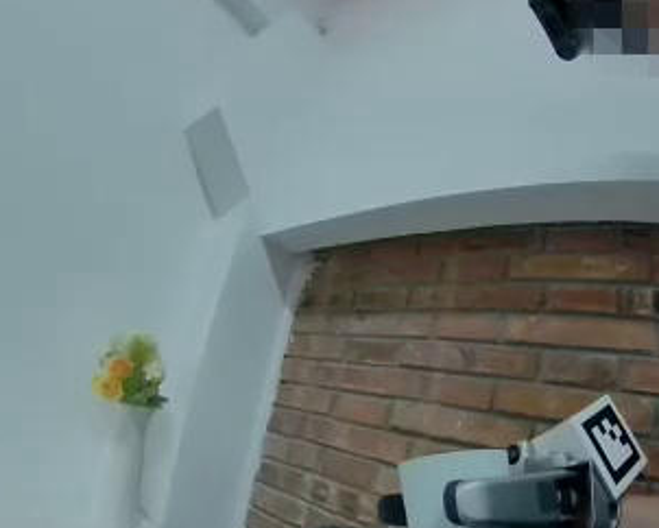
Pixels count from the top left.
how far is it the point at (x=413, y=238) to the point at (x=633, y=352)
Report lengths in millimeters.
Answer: 441 mm
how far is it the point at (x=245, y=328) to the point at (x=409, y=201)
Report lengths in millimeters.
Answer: 404 mm
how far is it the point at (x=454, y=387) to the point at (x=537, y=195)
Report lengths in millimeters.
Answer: 319 mm
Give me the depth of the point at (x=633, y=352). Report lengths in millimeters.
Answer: 361 mm
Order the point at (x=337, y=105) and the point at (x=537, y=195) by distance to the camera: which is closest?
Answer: the point at (x=537, y=195)
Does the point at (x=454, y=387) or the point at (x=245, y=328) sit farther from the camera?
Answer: the point at (x=245, y=328)
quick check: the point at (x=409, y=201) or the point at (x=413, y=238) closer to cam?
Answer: the point at (x=409, y=201)
